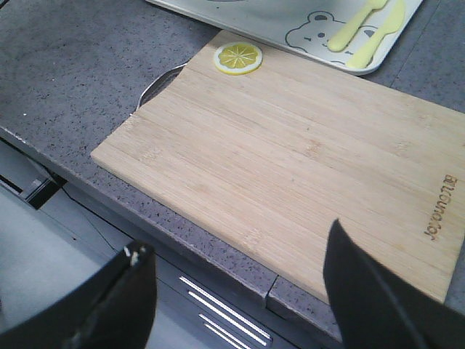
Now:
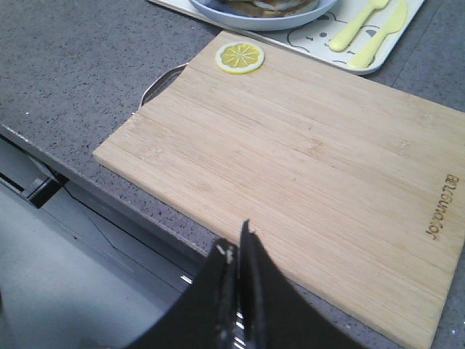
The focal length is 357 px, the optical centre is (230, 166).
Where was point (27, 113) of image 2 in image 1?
[24, 115]
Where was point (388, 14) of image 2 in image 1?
[386, 14]
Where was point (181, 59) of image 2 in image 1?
[179, 59]
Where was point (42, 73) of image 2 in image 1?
[40, 74]
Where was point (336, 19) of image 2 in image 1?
[334, 20]
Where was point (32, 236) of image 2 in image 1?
[31, 237]
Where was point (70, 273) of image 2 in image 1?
[69, 273]
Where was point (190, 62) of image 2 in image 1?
[188, 62]
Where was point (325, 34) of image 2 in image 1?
[323, 34]
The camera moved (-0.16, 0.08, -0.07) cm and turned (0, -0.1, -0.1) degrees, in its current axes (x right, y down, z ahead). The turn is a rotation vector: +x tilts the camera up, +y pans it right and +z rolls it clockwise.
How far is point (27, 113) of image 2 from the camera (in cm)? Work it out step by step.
Match in image 1: (24, 115)
Lens distortion: small
Without the rotation = (24, 115) rotated by (0, 0.1, 0.1) degrees = (25, 115)
Parallax in x = 25 - 27 = -2 px, too small to triangulate
Estimated depth ~ 41.4 cm
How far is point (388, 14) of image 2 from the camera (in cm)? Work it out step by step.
Match in image 1: (386, 14)
Lens distortion: small
Without the rotation = (386, 14) rotated by (0, 0.1, 0.1) degrees = (387, 14)
Parallax in x = 387 - 388 = -1 px, too small to triangulate
Estimated depth ~ 48.8 cm
